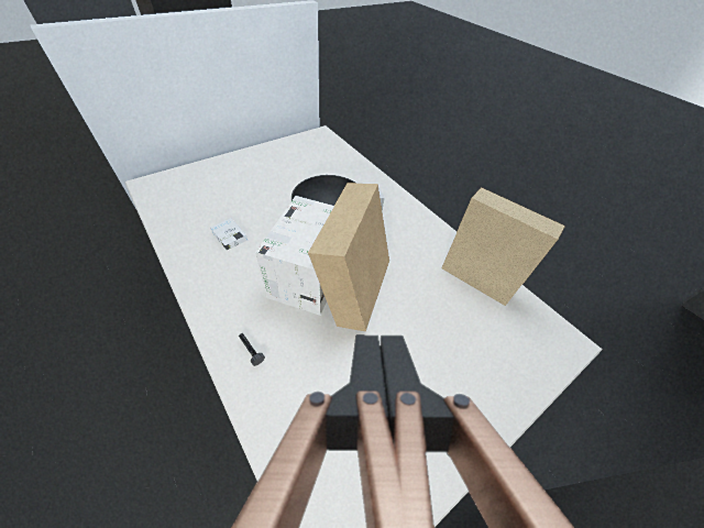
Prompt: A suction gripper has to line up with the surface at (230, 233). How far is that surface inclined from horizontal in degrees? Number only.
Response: 0

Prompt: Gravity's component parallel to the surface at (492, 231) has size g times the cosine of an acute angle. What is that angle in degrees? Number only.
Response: 0

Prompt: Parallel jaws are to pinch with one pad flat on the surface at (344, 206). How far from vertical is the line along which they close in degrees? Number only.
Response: 15

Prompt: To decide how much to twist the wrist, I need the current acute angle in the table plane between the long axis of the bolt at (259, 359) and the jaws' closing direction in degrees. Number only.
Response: 49

